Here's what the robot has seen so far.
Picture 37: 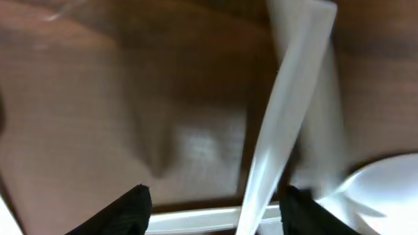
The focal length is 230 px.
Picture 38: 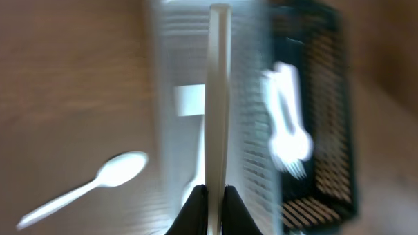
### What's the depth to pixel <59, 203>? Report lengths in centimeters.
about 29.6 cm

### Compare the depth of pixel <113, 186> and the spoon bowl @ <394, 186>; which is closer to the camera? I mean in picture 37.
the spoon bowl @ <394, 186>

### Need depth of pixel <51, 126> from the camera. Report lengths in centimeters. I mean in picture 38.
about 29.7 cm

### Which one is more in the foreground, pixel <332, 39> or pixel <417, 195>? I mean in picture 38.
pixel <332, 39>

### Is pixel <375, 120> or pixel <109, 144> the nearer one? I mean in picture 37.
pixel <375, 120>

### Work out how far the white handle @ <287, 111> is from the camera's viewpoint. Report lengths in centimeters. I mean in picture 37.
about 8.2 cm

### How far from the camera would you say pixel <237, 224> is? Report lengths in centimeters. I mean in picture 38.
about 6.1 cm

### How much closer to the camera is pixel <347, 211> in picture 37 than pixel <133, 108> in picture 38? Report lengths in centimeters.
22.3 cm

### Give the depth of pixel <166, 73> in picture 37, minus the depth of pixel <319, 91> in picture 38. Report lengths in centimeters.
-26.0 cm

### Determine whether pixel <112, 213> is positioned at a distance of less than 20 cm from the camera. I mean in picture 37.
yes

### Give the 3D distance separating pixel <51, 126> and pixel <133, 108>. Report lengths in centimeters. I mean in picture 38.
about 10.7 cm

